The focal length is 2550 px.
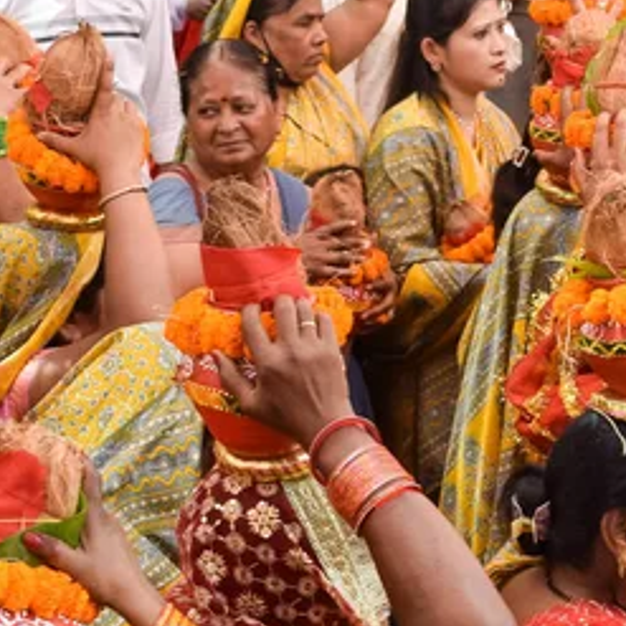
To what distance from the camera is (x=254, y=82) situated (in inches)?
209

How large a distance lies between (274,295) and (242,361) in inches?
3.5

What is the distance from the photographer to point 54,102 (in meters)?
4.24

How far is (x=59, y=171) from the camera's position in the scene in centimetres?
421

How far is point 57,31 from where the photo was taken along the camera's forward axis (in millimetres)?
6867

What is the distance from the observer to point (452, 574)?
2.75 meters

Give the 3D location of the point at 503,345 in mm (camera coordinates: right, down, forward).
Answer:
(377, 65, 5069)

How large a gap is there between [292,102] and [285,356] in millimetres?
3346

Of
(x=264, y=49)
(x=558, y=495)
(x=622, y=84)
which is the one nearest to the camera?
(x=558, y=495)

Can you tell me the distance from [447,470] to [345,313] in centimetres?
201

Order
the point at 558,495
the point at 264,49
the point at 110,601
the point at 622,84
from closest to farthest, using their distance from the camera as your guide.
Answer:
1. the point at 110,601
2. the point at 558,495
3. the point at 622,84
4. the point at 264,49

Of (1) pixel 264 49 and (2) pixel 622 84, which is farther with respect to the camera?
(1) pixel 264 49

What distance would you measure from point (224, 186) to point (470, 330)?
86.4 inches

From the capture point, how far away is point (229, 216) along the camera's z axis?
305cm

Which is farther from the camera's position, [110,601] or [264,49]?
[264,49]

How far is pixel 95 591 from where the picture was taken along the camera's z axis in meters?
2.67

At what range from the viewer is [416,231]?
19.4 feet

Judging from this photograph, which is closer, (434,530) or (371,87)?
(434,530)

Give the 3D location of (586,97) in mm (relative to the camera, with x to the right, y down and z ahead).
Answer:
(523, -412, 4898)

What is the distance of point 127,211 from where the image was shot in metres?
4.15

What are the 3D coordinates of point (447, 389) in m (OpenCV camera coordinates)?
(0.30, 0.17, 5.73)

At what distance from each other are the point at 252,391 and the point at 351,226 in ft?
6.52

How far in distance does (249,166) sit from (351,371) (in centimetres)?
53
